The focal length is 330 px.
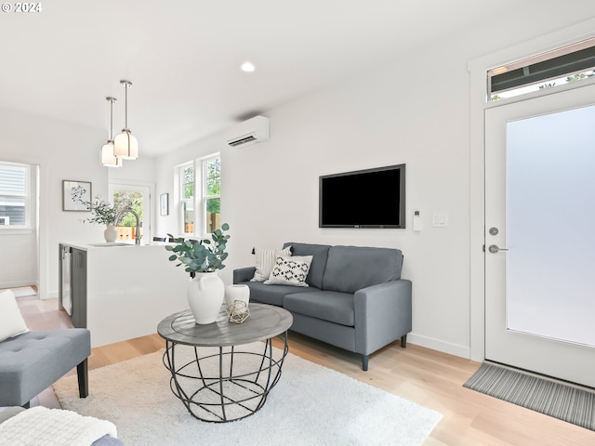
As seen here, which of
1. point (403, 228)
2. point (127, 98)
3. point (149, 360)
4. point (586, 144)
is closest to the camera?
point (586, 144)

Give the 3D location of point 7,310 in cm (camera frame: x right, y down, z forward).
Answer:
(-163, 50, 184)

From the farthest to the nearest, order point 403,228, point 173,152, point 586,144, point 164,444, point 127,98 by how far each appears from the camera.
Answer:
1. point 173,152
2. point 127,98
3. point 403,228
4. point 586,144
5. point 164,444

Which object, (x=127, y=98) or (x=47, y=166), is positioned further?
(x=47, y=166)

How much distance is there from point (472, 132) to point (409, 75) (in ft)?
2.83

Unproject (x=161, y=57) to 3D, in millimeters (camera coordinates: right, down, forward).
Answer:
(-1296, -1579, 3105)

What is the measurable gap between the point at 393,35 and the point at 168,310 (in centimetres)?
341

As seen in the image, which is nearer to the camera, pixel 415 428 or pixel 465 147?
pixel 415 428

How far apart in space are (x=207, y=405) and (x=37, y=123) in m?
5.15

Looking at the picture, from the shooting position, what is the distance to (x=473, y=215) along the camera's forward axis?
8.66 ft

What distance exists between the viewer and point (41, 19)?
2.54m

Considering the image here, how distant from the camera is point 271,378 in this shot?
7.50ft

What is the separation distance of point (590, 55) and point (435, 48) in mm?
1113

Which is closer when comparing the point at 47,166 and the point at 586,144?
the point at 586,144

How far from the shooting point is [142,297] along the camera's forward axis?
3258 mm

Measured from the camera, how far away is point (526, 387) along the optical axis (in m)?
2.15

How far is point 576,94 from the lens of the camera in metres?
2.19

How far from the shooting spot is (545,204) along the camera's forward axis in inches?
91.2

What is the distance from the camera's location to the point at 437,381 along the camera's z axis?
7.45 feet

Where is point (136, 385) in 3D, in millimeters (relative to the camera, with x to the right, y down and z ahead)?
(-1073, 1079, 2172)

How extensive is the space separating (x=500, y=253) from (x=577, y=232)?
0.49 m

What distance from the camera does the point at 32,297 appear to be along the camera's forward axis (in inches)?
192

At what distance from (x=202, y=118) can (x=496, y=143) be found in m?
3.95
